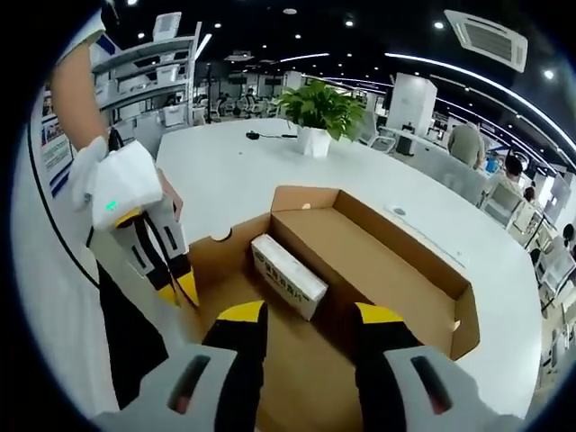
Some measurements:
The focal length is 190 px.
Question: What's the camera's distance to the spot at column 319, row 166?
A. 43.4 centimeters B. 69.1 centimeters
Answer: B.

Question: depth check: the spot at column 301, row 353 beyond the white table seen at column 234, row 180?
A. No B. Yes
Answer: A.

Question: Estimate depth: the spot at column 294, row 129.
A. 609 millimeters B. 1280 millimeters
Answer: B.

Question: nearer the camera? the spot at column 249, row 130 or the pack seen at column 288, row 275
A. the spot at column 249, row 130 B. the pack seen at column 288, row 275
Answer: B.

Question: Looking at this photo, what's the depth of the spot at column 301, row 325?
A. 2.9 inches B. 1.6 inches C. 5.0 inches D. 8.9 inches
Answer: D.

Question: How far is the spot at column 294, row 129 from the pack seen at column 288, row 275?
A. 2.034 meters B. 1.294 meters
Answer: B.

